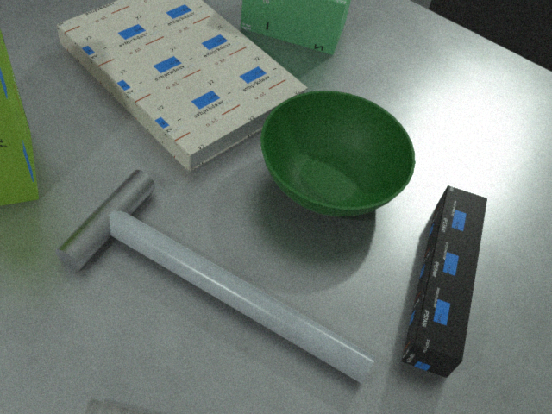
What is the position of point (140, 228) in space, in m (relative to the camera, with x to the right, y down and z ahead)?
(-0.123, 0.019, 0.558)

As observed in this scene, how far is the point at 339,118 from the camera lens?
0.67 m

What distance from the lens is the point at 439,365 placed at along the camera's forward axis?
0.52 m

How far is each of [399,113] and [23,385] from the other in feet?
1.60

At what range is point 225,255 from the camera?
581 mm

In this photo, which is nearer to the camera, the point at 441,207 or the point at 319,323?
the point at 319,323

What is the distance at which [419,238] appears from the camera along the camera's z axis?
2.037 ft

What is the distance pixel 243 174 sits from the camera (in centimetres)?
64.1

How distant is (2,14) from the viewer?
741 mm

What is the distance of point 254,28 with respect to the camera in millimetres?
773

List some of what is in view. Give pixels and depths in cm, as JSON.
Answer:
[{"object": "book", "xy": [180, 72], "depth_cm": 68.1}, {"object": "box", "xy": [446, 284], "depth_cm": 54.6}]

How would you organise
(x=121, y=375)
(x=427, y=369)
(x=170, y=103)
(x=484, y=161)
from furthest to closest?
(x=484, y=161), (x=170, y=103), (x=427, y=369), (x=121, y=375)

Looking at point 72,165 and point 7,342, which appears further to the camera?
point 72,165

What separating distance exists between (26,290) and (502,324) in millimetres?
431

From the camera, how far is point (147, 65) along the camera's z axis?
2.238ft

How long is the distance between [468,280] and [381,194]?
0.12 metres

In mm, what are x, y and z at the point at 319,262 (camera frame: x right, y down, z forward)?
(42, 53, 589)

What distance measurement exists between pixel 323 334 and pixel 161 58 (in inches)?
14.38
